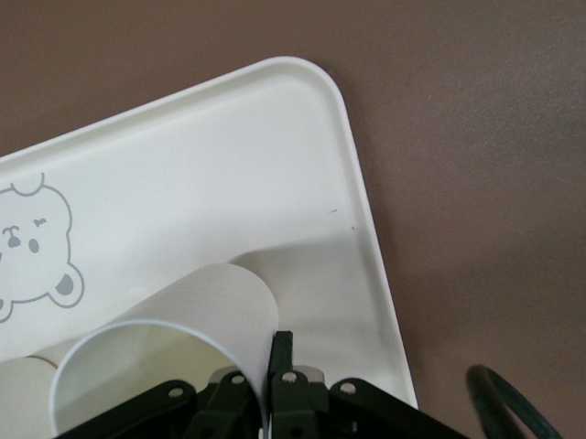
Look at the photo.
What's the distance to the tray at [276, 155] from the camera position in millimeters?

Estimated at 195 mm.

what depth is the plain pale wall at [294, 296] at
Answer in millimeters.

I can't answer that: there isn't a plain pale wall in the photo.

